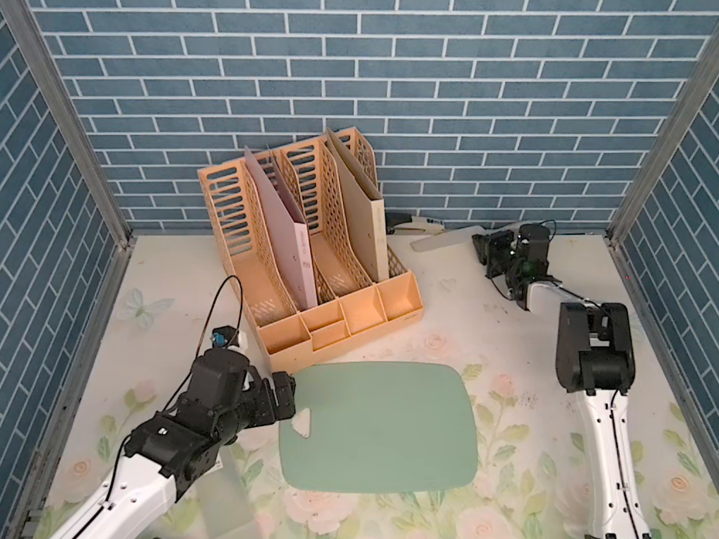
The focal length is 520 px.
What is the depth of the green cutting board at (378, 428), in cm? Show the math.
Real span ≈ 24.8 cm
Endpoints: (378, 362), (378, 495)
Span in the image = 495 - 362 = 133 px
Distance = focal length · real span / span in the image = 520 · 24.8 / 133 = 97.0 cm
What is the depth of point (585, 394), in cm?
73.4
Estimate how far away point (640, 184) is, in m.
1.14
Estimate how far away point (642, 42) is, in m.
0.93
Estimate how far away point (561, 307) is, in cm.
77.8
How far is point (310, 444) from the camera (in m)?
0.91
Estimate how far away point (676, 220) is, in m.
1.06
